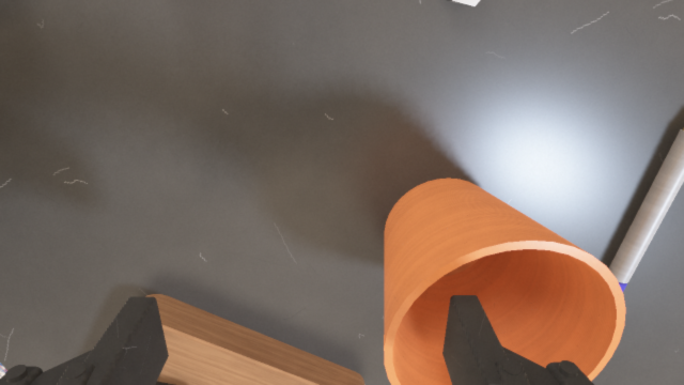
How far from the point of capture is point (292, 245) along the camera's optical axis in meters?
0.210

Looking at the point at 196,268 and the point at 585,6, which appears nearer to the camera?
the point at 585,6

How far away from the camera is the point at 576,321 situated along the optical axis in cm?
15.9

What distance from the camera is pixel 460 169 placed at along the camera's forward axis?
19.8cm

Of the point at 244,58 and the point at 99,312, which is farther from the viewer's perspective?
the point at 99,312

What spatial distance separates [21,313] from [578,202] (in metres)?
0.293

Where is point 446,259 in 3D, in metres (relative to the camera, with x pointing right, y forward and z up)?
(0.032, 0.129, -0.021)

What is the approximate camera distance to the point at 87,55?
0.545 ft

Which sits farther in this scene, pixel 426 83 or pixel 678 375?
pixel 678 375

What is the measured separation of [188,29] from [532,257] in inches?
6.79

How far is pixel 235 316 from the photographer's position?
226 millimetres

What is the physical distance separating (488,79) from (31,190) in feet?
0.692

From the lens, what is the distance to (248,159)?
189 mm

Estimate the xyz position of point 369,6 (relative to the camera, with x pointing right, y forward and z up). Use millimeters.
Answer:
(11, 165, 74)

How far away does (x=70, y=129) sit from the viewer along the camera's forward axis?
0.584ft

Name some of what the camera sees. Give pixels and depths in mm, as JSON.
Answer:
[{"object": "pen", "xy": [650, 213], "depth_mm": 205}, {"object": "cup", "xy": [509, 286], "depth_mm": 195}]

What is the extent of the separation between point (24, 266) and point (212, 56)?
5.65 inches

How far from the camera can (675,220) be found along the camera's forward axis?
21.9 centimetres
